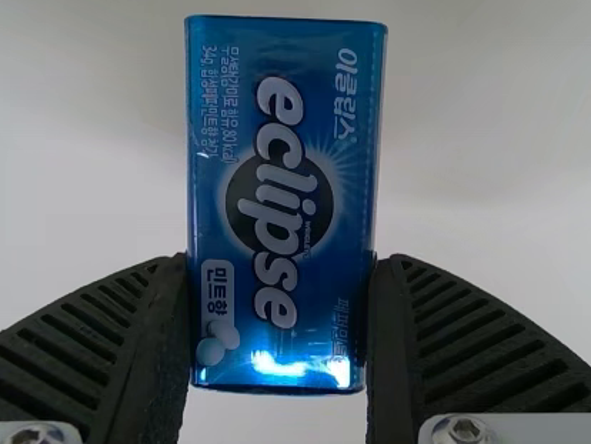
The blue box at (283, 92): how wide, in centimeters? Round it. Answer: 4 cm
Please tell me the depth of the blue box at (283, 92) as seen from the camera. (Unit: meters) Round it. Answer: 0.10 m
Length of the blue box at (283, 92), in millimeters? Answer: 71 mm
